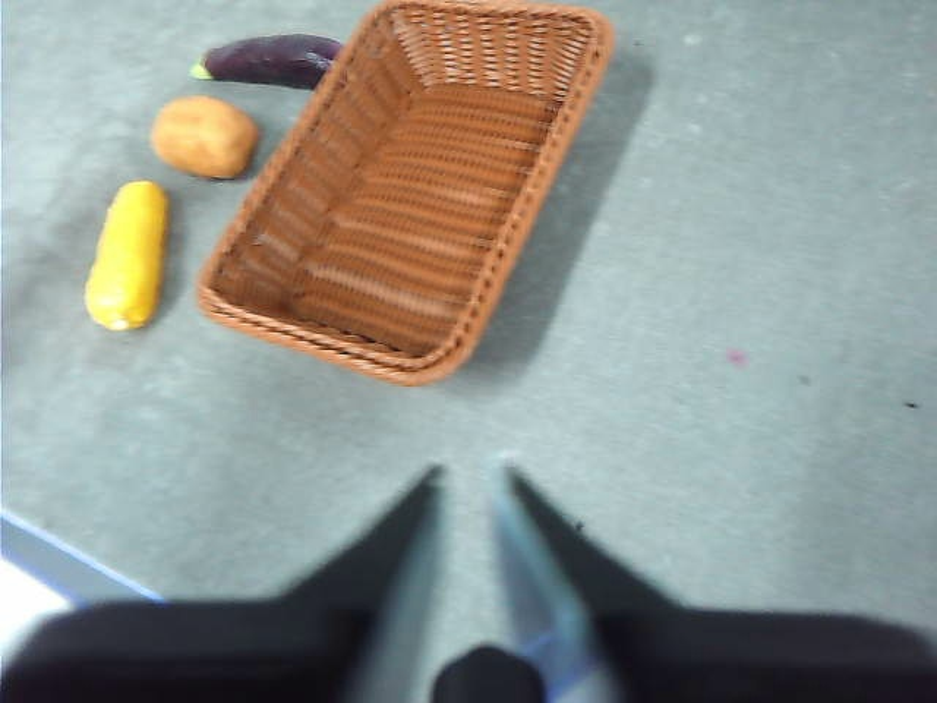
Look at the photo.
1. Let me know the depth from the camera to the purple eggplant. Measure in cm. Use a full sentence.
Along the camera's viewing axis, the purple eggplant is 54.8 centimetres out.
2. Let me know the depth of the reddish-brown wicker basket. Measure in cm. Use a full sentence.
Along the camera's viewing axis, the reddish-brown wicker basket is 47.7 centimetres out.
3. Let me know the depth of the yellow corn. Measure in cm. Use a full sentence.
Along the camera's viewing axis, the yellow corn is 47.7 centimetres out.
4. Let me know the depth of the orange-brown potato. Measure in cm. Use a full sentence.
Along the camera's viewing axis, the orange-brown potato is 50.2 centimetres out.
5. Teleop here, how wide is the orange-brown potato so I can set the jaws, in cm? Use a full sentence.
From the image, the width of the orange-brown potato is estimated at 7.9 centimetres.
